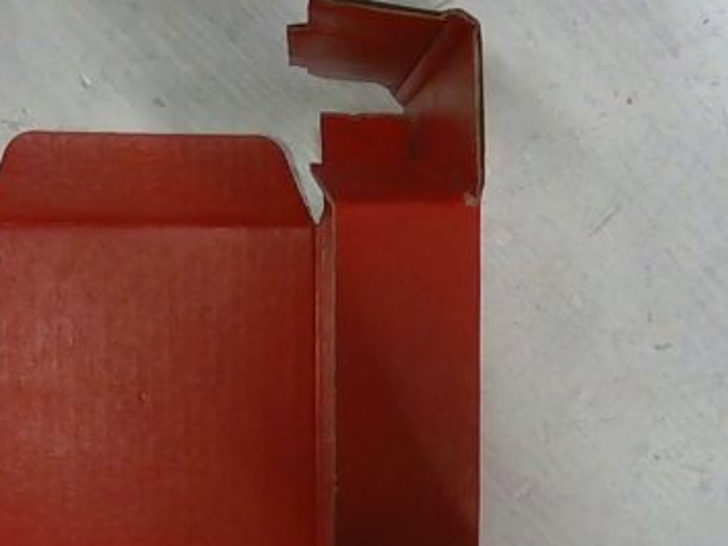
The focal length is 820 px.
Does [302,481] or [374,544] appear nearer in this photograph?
[374,544]

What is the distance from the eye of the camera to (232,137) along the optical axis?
0.185 m

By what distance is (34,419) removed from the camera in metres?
0.182

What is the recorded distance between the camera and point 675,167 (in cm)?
19.2

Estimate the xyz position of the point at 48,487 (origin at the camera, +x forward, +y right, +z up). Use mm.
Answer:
(183, -69, -47)

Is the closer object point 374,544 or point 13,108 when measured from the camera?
point 374,544

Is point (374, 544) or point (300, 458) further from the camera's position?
point (300, 458)

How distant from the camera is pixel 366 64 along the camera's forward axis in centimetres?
17.4

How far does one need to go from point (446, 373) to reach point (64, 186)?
111mm

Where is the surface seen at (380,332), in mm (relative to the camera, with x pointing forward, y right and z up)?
(110, 2, -8)

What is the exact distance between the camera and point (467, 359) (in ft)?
0.365

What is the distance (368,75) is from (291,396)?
7.4cm

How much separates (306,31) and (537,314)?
0.276 feet

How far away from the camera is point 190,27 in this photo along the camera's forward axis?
184 millimetres

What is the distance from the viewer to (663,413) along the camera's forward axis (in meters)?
0.196

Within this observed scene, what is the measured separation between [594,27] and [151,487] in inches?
5.78

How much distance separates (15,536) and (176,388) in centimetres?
4.8

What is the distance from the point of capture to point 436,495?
0.111 m

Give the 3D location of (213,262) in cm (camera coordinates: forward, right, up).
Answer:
(18.1, -3.3, 0.2)

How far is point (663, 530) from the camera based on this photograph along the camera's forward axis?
7.79 inches
